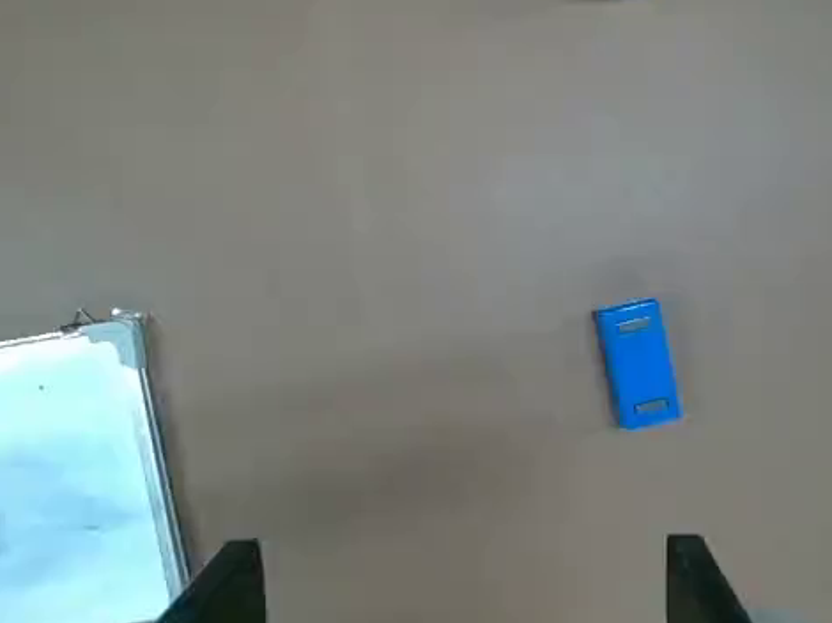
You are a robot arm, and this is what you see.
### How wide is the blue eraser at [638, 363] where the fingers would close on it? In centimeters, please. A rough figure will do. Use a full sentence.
To grasp the blue eraser at [638, 363], the gripper must open about 6 cm.

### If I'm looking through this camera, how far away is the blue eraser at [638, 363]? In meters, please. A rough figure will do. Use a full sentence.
In camera coordinates, the blue eraser at [638, 363] has a depth of 0.60 m.

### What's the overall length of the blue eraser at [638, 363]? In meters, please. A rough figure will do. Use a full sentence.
The actual length of the blue eraser at [638, 363] is close to 0.11 m.

